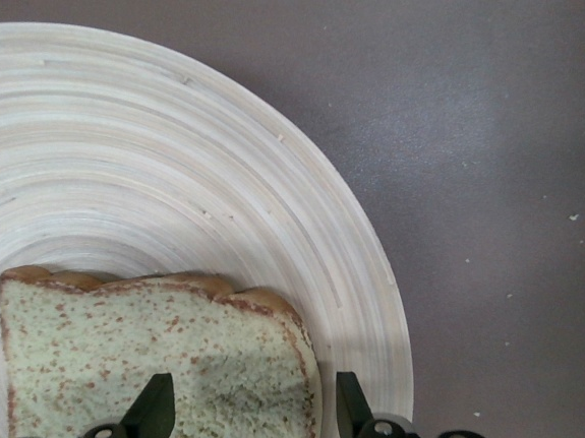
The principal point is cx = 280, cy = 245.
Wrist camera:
Q1. Please provide the x, y, z coordinates, in cm, of the bread in a frame centered at the closed fingertips of the gripper and aligned with the camera (x right, y down, z forward).
A1. -7.5, -1.7, 1.1

